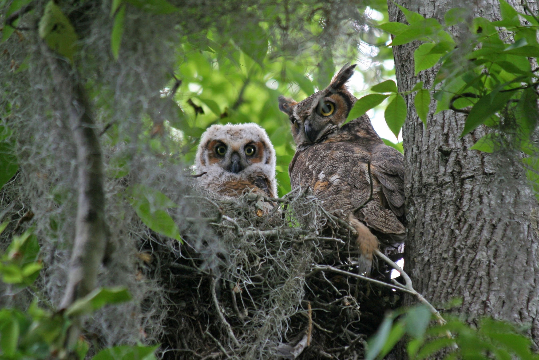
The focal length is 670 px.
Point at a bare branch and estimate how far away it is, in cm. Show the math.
Location: (221, 314)
Opposite edges: (211, 278), (238, 347)
Span in the image = √((238 − 211)² + (347 − 278)²) = 74 px
Actual span ≈ 13.0 cm
Distance from the camera = focal length × actual span ÷ span in the image = 670 × 13.0 ÷ 74 = 117.7 cm
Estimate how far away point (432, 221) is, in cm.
126.1
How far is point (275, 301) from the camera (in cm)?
122.0
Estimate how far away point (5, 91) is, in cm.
100.4
